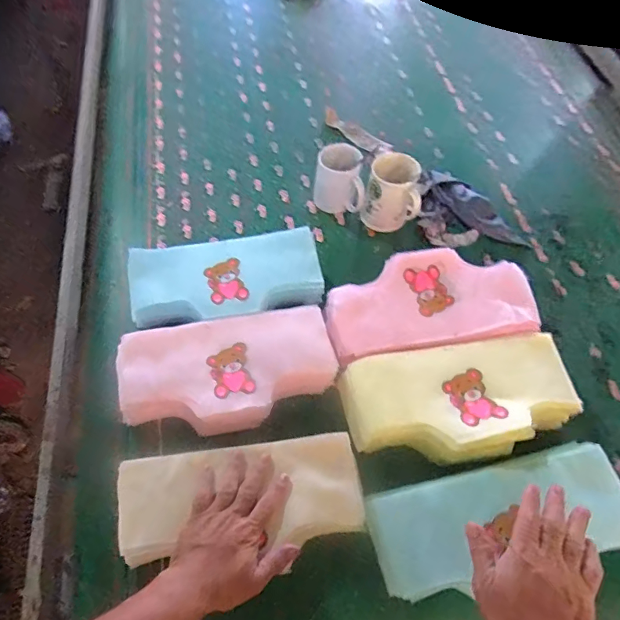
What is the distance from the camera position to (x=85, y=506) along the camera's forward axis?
1.866ft

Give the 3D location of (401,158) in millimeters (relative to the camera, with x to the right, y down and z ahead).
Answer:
(160, -269, 888)

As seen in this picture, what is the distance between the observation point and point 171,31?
1348 mm

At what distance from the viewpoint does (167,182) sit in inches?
38.67

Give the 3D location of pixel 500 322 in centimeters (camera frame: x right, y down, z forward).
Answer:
(28.5, 2.6, 72.0)

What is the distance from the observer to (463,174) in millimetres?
1044

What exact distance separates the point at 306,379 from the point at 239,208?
453 millimetres

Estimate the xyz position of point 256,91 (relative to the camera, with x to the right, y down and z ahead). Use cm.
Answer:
(-14.4, -54.0, 120.4)

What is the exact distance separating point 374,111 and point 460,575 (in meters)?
1.029

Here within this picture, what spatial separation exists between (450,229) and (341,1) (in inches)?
40.28

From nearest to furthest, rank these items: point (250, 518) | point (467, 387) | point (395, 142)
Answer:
point (250, 518), point (467, 387), point (395, 142)

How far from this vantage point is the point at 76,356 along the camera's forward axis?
0.712 metres

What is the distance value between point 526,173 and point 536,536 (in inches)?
32.04

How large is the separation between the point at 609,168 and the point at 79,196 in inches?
44.80

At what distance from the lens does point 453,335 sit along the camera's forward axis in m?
0.710

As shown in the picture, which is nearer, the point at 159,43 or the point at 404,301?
the point at 404,301

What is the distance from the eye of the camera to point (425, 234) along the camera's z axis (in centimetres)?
92.9

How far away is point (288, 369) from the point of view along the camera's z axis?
64.9 cm

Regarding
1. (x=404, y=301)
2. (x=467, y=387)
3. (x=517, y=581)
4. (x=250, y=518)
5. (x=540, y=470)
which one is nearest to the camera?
(x=517, y=581)

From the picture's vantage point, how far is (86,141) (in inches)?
40.65

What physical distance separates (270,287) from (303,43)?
3.069 ft

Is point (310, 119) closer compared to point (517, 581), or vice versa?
point (517, 581)

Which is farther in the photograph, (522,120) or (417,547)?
(522,120)
